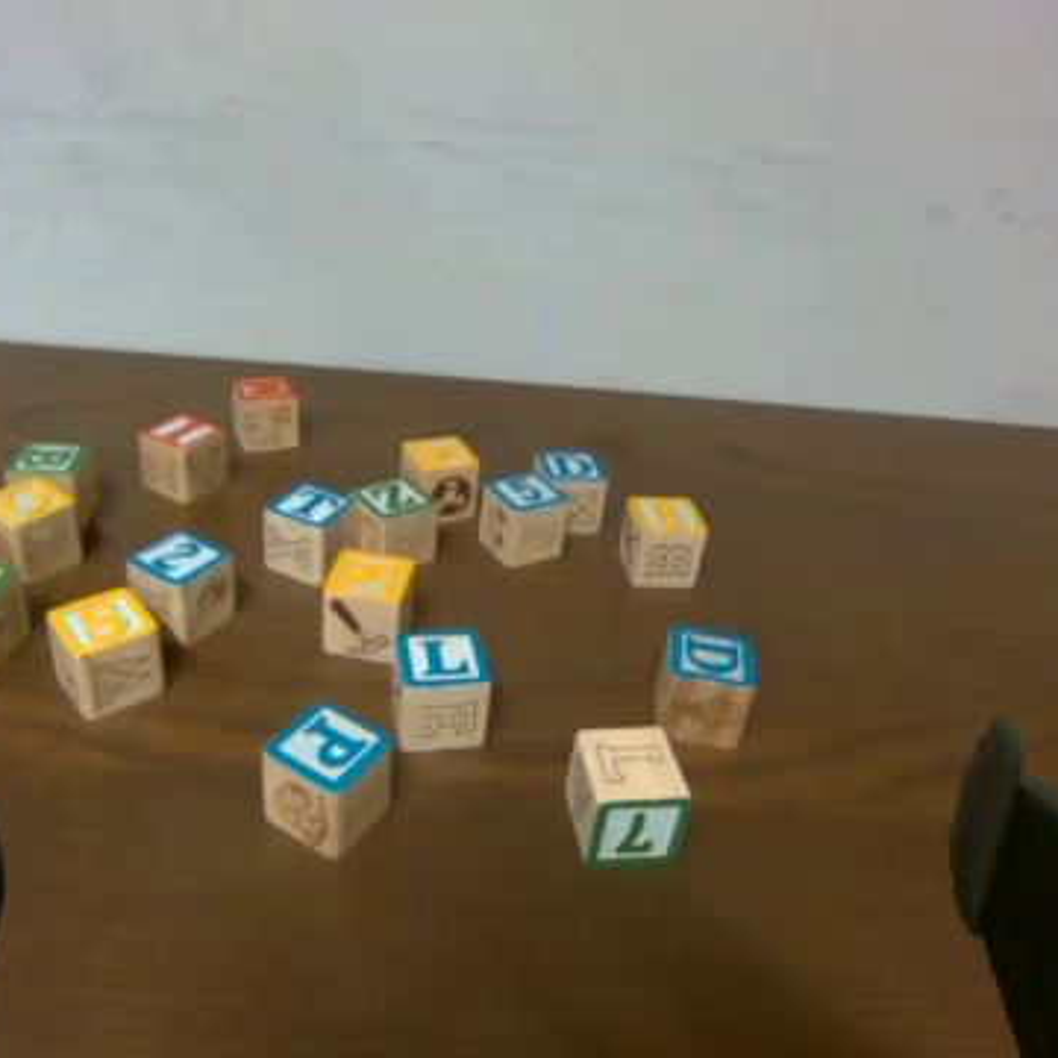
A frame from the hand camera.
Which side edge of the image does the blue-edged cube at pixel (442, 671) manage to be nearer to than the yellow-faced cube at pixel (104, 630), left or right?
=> Right
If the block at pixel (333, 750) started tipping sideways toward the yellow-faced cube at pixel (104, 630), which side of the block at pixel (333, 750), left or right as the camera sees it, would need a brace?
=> Left
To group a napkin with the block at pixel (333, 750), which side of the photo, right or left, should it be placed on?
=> Left
